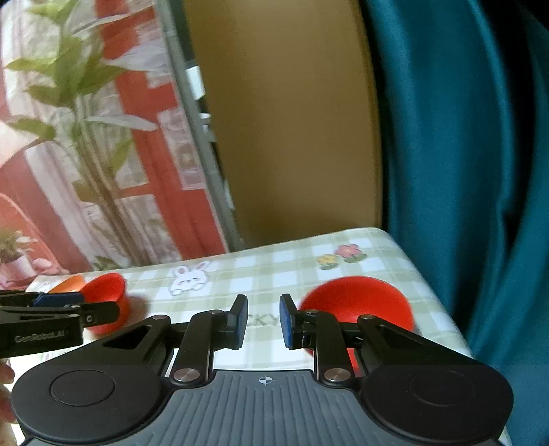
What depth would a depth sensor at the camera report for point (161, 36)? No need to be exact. 292 millimeters from the camera.
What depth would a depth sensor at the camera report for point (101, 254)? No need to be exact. 542 millimeters from the camera.
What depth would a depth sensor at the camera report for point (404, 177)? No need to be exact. 360 millimeters from the camera.
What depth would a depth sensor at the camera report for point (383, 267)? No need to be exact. 346 millimeters from the camera.
